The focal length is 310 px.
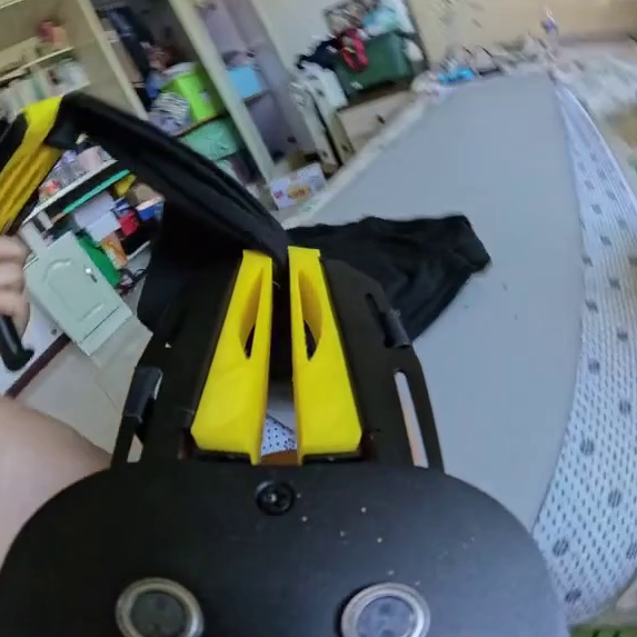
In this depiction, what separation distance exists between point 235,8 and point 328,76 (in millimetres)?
1541

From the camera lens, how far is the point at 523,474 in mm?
234

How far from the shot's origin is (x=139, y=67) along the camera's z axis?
1825 millimetres

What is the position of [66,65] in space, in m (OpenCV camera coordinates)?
(-2.377, -2.295, 1.654)

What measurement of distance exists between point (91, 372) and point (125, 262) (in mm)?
1119

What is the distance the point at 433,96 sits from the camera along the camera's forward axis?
1442 mm

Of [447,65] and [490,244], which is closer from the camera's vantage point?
[490,244]

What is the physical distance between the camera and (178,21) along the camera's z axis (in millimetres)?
1926

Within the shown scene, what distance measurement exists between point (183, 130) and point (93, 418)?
246.8 cm

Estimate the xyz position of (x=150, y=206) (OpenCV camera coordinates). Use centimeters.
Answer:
(-142.8, -92.1, 228.7)

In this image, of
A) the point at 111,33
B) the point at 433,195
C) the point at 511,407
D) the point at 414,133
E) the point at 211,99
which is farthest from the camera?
the point at 211,99

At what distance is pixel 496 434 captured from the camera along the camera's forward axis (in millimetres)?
271

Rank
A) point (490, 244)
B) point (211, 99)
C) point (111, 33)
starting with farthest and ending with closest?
point (211, 99) → point (111, 33) → point (490, 244)

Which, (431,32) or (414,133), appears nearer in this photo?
(414,133)

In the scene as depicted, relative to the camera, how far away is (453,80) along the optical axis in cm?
156.4

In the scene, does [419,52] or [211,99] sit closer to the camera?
[419,52]

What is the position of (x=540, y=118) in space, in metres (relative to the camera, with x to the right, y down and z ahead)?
(0.716, -0.567, 0.703)

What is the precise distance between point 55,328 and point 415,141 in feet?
10.607

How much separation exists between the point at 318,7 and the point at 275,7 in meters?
0.487

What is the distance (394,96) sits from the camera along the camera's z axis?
1.872 m

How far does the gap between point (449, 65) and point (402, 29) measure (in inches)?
23.89

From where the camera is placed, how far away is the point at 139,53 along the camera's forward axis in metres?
1.778

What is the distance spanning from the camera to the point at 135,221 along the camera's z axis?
99.94 inches
